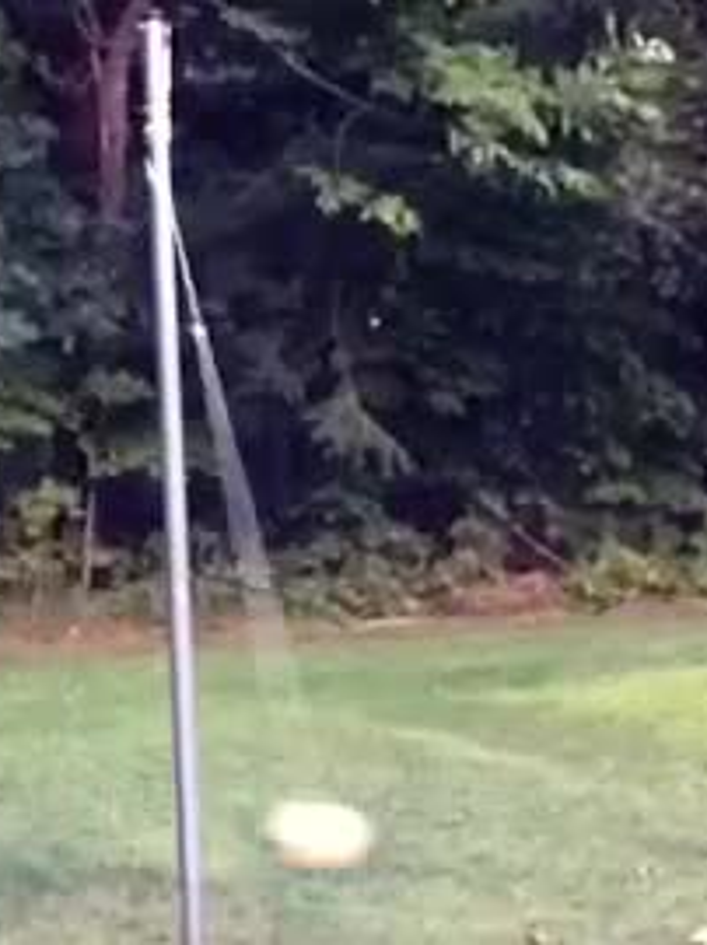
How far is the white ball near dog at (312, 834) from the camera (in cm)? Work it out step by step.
Edges: (263, 832), (375, 832)
Actual size ≈ 28.1 cm
Size in pixels = 375 - 263 = 112 px
Focal length ≈ 3130 px
Depth = focal length · actual size / size in pixels = 3130 · 28.1 / 112 = 785.3 cm
